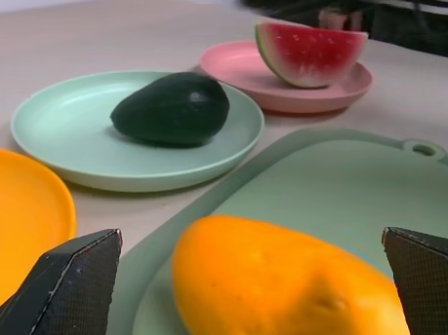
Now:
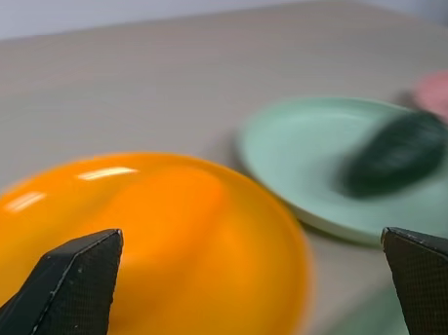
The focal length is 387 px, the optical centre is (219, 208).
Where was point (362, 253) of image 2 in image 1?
[138, 205]
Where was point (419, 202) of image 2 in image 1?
[198, 152]
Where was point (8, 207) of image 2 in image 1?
out of view
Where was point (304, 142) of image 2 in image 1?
[88, 117]
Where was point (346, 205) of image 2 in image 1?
[126, 166]
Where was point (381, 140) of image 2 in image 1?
[145, 96]
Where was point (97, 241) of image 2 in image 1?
on the gripper
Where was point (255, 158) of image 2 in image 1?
[30, 137]
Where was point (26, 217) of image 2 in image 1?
out of view
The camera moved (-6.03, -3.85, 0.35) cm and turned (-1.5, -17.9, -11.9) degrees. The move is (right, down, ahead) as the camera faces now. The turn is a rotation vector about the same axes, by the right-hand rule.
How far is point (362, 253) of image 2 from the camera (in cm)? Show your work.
Match in image 1: (138, 205)
Lens distortion: small
With the camera's turn undone = (138, 205) rotated by (1.5, 17.9, 11.9) degrees = (263, 191)
Parallax in x = 263 - 362 = -99 px
Pixels from centre = 263 - 219 = 44 px
Depth = (focal length × move right - pixels from centre × move ahead) / parallax = (387 × (-6.03) - 44 × 0.35) / (-99) = (-2333.61 - 15.4) / (-99) = -2349.01 / (-99) = 23.7 cm
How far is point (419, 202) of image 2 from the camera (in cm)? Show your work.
Match in image 1: (198, 152)
Lens distortion: small
With the camera's turn undone = (198, 152) rotated by (1.5, 17.9, 11.9) degrees = (334, 149)
Parallax in x = 334 - 419 = -85 px
Pixels from centre = 334 - 219 = 115 px
Depth = (focal length × move right - pixels from centre × move ahead) / parallax = (387 × (-6.03) - 115 × 0.35) / (-85) = (-2333.61 - 40.25) / (-85) = -2373.86 / (-85) = 27.9 cm
